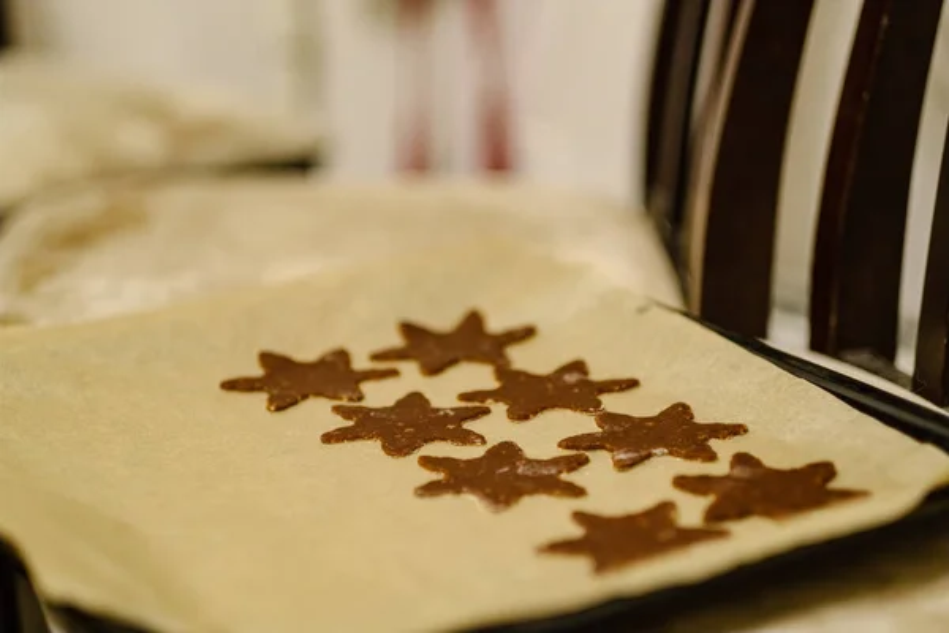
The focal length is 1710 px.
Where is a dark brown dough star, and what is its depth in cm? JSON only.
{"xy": [654, 437], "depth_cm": 59.0}
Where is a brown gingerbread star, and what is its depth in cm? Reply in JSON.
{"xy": [764, 489], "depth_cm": 54.1}
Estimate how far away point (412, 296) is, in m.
0.774
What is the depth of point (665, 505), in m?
0.537
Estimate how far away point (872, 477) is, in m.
0.548
